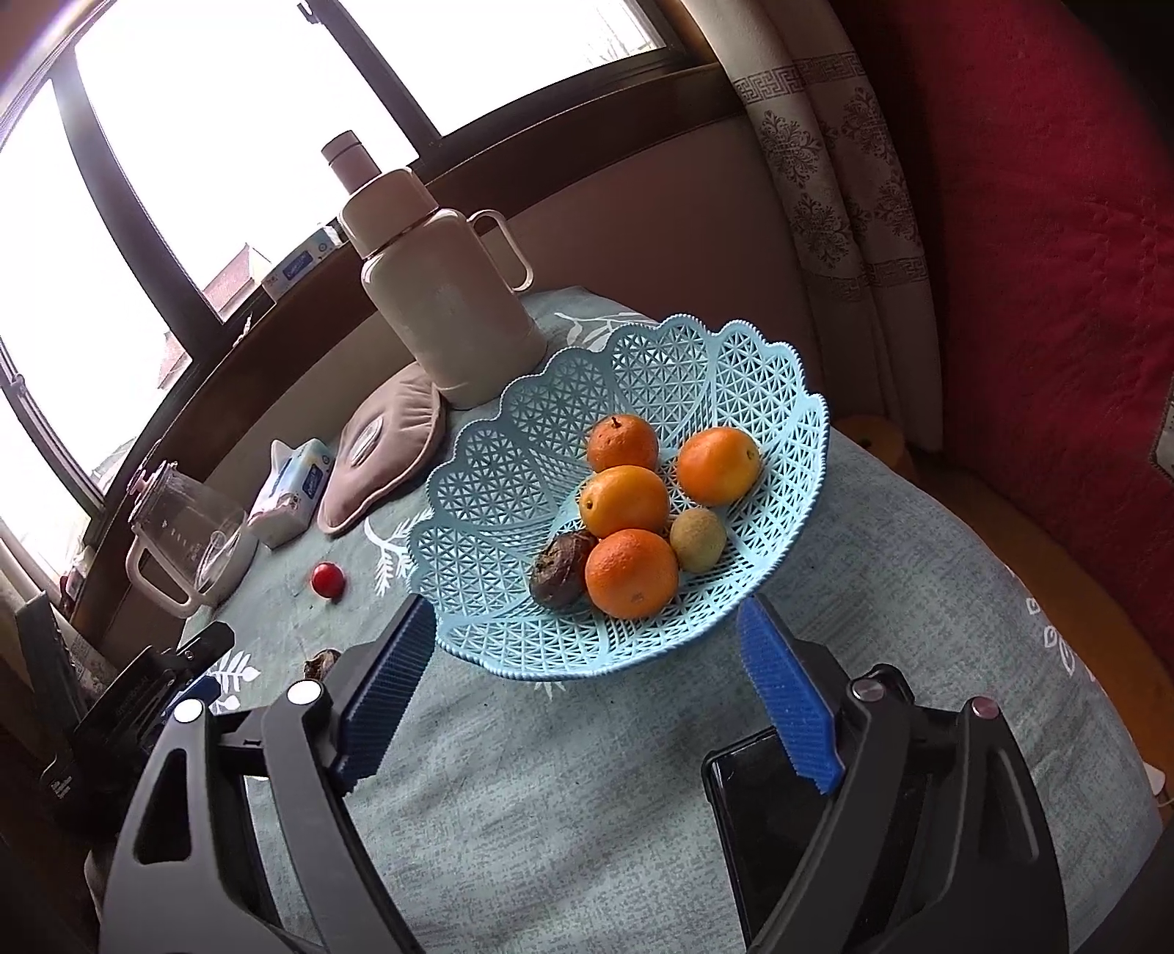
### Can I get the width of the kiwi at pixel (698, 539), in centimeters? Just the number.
2.5

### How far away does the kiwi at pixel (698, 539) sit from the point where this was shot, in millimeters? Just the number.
186

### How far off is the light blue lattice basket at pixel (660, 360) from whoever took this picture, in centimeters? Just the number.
26.8

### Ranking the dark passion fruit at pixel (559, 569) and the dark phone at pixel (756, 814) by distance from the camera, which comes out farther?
dark passion fruit

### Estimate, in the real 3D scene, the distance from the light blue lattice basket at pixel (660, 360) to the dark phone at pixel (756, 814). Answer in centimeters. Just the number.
24.2

